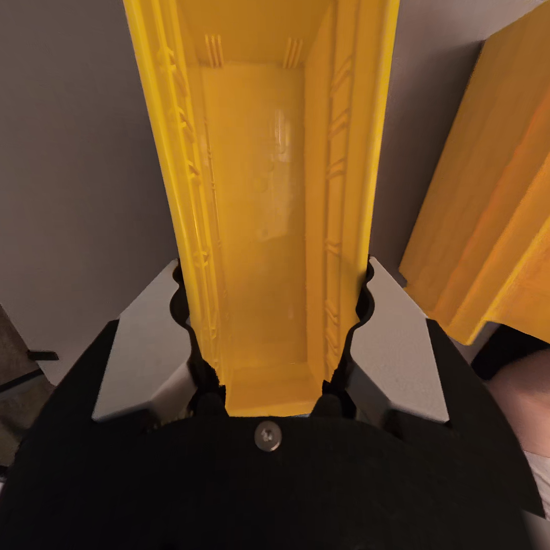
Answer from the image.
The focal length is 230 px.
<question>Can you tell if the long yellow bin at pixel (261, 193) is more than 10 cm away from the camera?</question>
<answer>yes</answer>
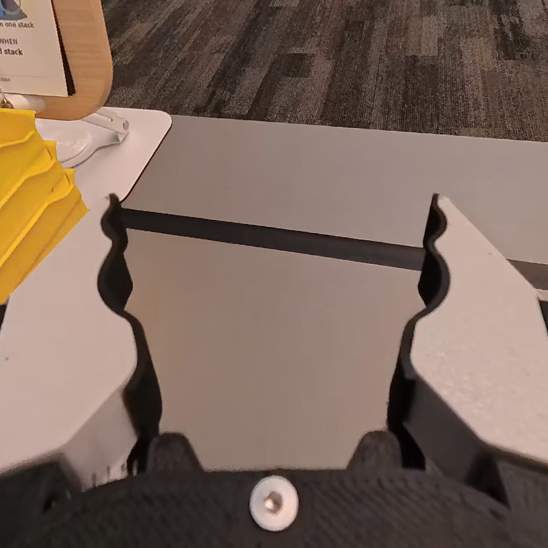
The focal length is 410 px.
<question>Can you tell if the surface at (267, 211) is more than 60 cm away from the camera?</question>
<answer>no</answer>
